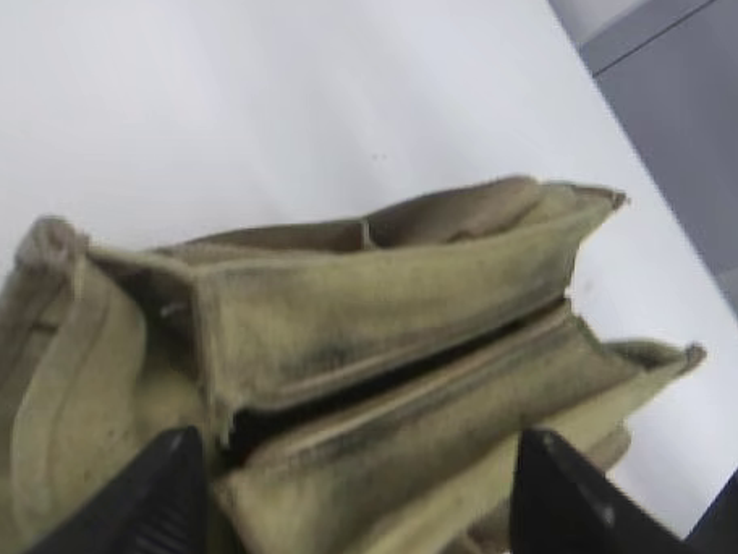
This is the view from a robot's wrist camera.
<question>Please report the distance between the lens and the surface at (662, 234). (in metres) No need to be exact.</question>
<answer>0.78m from the camera.</answer>
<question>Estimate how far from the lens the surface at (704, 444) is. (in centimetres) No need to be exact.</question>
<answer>The camera is 69cm from the surface at (704, 444).</answer>
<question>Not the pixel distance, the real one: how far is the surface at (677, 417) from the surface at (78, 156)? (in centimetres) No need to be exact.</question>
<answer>My estimate is 52cm.</answer>
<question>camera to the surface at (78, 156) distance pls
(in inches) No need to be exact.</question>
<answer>Somewhere near 15in.</answer>
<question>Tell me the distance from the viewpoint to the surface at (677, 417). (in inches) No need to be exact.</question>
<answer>I'd say 27in.</answer>
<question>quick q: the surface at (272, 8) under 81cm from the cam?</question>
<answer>yes</answer>
